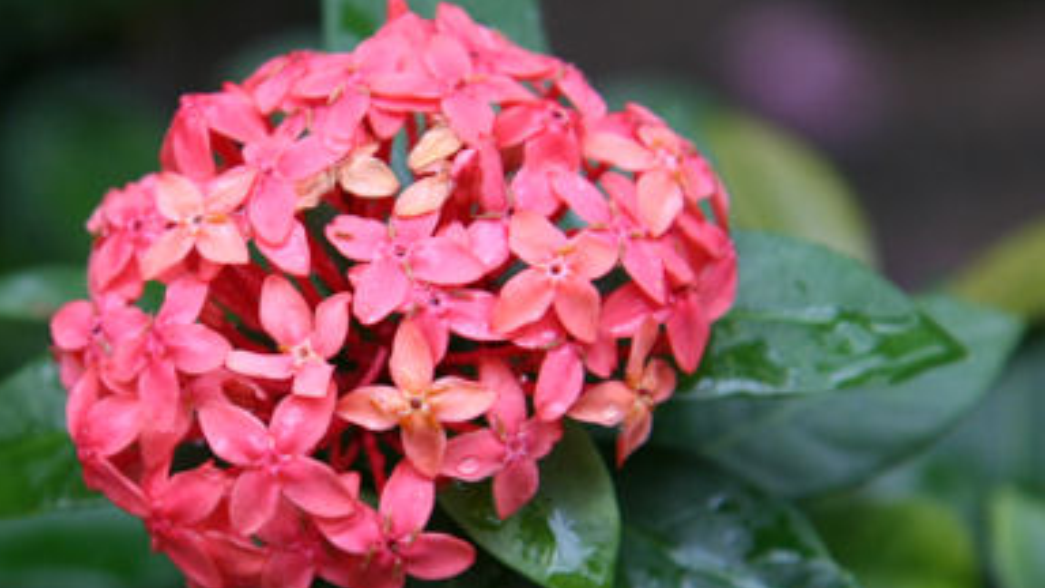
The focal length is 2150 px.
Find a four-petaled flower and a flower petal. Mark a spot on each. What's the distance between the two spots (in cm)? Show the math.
Four-petaled flower: pixel (415, 401), depth: about 30.2 cm
Flower petal: pixel (412, 360), depth: about 30.4 cm
Offset across the image: about 0.6 cm
Depth offset = 30.4 - 30.2 = 0.2 cm
Straight-line distance = sqrt(offset across the image^2 + depth offset^2) = sqrt(0.6^2 + 0.2^2) = 0.6 cm
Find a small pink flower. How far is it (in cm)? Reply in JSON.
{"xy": [504, 445], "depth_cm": 30.6}
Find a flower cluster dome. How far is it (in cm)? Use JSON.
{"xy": [379, 306], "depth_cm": 30.6}
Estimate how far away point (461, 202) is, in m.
0.325
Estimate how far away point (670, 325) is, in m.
0.314
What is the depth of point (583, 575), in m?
0.308
